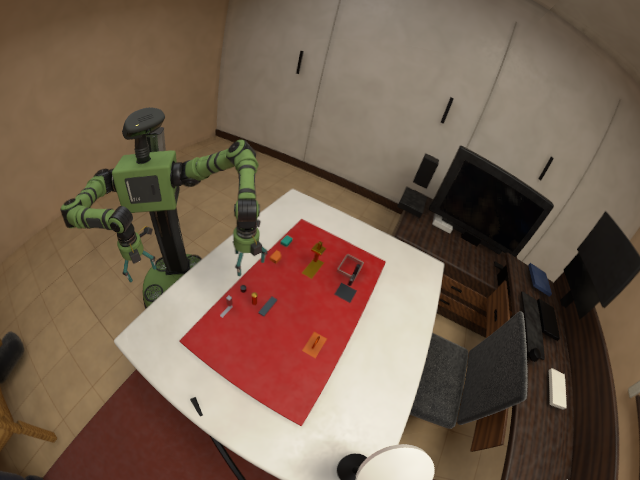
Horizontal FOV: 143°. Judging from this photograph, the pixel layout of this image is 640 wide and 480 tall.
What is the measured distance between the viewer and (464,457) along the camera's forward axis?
1121 millimetres

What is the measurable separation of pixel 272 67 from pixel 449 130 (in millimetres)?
2274

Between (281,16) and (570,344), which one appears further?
(281,16)

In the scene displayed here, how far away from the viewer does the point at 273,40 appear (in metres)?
2.489

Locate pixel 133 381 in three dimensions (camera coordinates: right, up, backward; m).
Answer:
(-1.156, -0.877, -1.119)

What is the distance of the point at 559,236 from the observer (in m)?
2.137

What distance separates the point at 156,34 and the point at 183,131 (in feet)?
4.946

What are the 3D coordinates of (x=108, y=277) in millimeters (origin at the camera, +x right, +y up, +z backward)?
(-1730, -307, -1580)

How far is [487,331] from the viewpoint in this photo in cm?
139.6

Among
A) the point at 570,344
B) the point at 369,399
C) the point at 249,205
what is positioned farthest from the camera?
the point at 570,344

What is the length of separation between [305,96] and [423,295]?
266.9 centimetres

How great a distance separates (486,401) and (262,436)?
948mm

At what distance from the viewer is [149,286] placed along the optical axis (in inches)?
55.21

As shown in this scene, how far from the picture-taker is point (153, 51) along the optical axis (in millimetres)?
1952

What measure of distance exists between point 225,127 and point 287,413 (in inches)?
156.87

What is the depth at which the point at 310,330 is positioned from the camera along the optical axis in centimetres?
95.9

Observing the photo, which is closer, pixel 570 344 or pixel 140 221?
pixel 570 344

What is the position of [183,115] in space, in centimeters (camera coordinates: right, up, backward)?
(-191.7, 174.8, -295.1)

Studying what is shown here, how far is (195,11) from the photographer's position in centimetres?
202.8

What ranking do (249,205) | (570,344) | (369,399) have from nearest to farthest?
1. (249,205)
2. (369,399)
3. (570,344)

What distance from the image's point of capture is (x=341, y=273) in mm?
1189

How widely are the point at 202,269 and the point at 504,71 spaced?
2967mm

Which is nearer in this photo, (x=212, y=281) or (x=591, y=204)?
(x=212, y=281)
